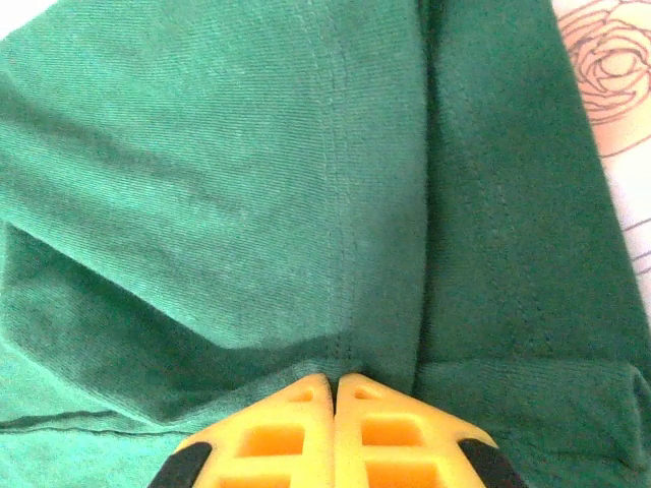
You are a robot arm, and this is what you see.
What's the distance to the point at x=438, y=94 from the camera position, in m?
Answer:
Depth: 0.078 meters.
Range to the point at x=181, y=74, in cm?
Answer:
About 10.2 centimeters from the camera.
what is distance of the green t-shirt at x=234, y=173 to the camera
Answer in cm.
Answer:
I'd say 10.0 centimeters.
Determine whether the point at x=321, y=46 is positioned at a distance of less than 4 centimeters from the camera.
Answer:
nope
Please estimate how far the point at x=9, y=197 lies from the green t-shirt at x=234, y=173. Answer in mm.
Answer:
They're about 83 millimeters apart.
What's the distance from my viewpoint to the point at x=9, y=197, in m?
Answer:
Its depth is about 0.125 meters.
